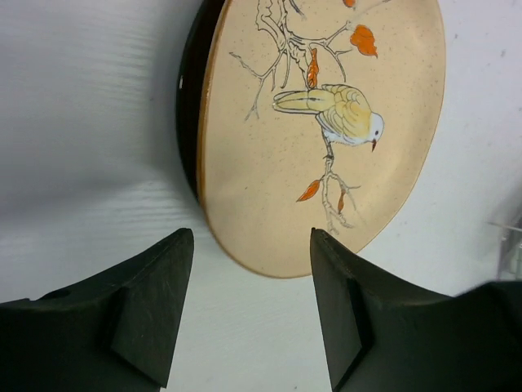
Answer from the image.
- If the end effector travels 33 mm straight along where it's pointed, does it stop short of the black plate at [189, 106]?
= Yes.
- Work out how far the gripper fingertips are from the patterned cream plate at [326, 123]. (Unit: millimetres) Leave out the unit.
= 100
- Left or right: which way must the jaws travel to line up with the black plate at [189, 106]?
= left
